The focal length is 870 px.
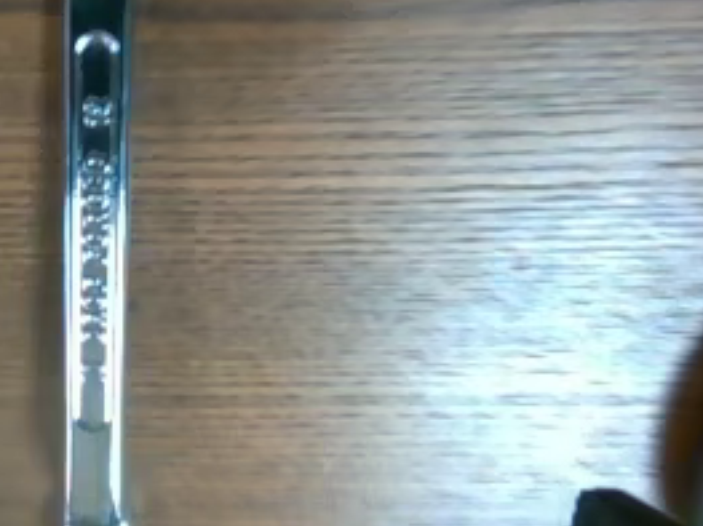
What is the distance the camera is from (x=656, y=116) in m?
0.145

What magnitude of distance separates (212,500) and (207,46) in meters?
0.094

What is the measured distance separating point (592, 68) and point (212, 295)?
69 mm

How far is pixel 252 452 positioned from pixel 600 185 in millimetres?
78

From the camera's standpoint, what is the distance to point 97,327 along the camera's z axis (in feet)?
0.481

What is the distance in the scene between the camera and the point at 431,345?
0.162m

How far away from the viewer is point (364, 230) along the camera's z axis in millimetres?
148

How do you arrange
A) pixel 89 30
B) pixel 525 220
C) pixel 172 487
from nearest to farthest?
pixel 89 30
pixel 525 220
pixel 172 487

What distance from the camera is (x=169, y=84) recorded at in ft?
0.424

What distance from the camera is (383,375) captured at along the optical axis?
16.4cm

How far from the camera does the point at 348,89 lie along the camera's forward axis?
135 millimetres

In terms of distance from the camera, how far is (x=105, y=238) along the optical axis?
138mm

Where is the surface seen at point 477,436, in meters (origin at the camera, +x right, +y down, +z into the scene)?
(0.022, 0.032, 0.175)

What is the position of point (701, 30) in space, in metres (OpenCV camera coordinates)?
(0.050, -0.034, 0.139)

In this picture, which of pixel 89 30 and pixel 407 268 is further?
pixel 407 268

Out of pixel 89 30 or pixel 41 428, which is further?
pixel 41 428

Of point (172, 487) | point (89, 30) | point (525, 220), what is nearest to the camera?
point (89, 30)

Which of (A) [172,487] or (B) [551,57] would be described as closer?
(B) [551,57]

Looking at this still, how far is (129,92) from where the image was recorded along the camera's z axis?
12.7cm

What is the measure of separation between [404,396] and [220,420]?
3.4cm

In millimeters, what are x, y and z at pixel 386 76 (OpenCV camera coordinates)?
(5, -28, 134)

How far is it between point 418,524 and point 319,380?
0.141 ft
